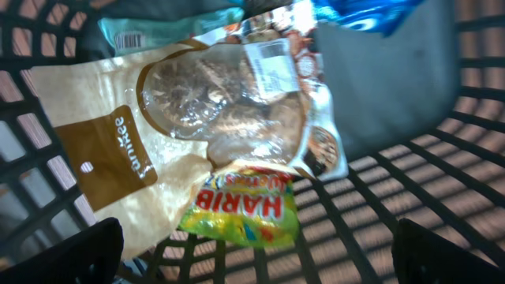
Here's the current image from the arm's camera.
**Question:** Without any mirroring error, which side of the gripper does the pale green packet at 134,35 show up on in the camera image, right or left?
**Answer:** left

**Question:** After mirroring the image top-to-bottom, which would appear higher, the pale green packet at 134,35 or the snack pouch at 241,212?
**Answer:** the snack pouch

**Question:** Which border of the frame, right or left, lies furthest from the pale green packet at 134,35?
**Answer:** right

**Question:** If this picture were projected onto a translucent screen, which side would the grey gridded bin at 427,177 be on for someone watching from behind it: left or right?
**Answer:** left

